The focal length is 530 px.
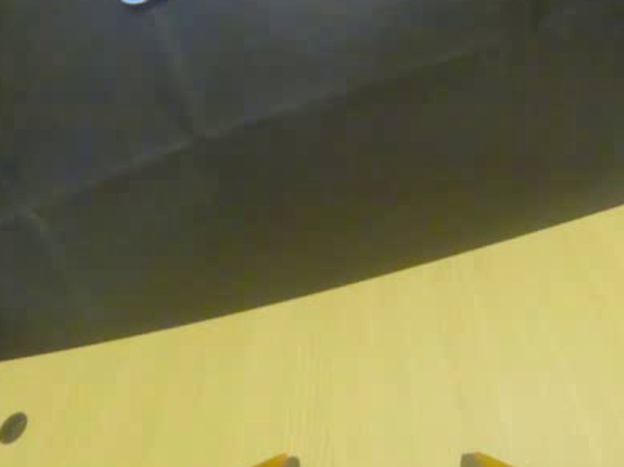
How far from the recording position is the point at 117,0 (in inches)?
17.14

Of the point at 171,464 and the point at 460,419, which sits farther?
the point at 171,464

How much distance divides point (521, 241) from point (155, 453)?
0.383 metres

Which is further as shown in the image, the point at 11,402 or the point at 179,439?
the point at 11,402

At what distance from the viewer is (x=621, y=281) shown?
0.360 m

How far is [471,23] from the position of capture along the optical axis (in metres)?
0.397

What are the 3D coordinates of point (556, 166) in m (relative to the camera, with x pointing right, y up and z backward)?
(0.230, 0.076, -0.458)

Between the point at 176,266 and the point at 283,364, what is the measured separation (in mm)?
230

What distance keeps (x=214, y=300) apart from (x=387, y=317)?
9.94 inches

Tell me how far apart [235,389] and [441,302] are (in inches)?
7.61

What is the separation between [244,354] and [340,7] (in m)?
0.353

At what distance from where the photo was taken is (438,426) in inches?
12.42

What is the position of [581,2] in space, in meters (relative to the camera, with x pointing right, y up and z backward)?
(0.224, 0.231, -0.369)

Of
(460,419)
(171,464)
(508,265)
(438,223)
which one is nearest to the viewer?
(460,419)

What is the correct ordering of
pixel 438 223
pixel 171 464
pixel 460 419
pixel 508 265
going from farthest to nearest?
pixel 438 223 → pixel 508 265 → pixel 171 464 → pixel 460 419

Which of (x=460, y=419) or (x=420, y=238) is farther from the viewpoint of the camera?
(x=420, y=238)

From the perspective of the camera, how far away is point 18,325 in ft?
2.434

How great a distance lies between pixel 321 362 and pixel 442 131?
252 millimetres

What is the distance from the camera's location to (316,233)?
534mm

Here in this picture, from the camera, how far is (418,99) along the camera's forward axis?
17.42 inches

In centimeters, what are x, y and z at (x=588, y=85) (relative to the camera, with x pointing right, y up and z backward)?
(24.3, 15.7, -41.0)

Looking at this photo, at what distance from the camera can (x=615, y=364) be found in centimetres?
29.7

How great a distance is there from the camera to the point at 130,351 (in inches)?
20.75
